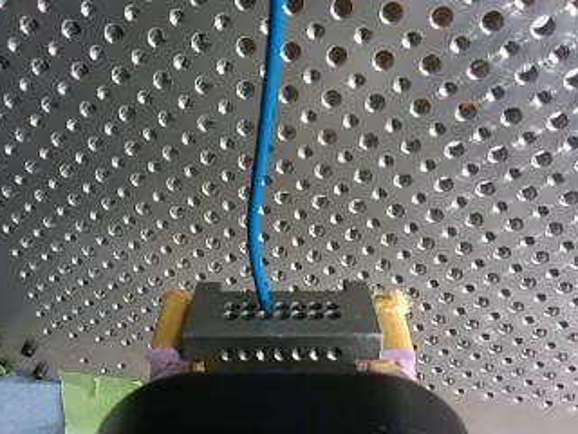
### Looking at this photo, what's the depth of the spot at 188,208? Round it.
0.30 m

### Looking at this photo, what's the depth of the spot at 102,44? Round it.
0.25 m

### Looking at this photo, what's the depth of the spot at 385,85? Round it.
0.24 m

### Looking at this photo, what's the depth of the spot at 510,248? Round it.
0.29 m

